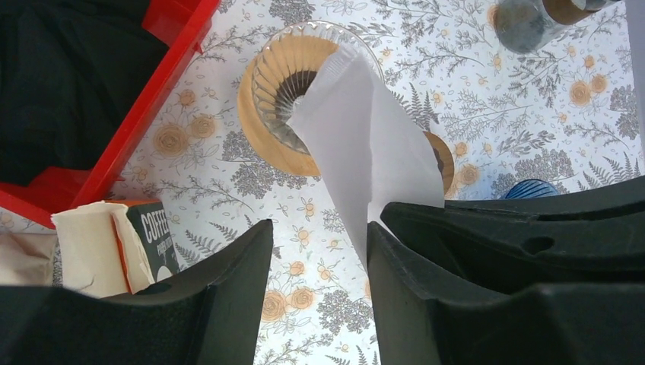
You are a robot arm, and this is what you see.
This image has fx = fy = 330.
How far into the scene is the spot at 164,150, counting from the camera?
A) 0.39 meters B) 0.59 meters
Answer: A) 0.39 meters
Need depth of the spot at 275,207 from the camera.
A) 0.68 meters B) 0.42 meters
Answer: B) 0.42 meters
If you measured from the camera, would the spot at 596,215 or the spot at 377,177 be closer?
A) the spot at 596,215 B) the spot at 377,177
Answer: A) the spot at 596,215
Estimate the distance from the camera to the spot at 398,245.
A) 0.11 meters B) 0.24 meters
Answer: A) 0.11 meters
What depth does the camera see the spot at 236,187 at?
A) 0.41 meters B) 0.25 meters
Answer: A) 0.41 meters
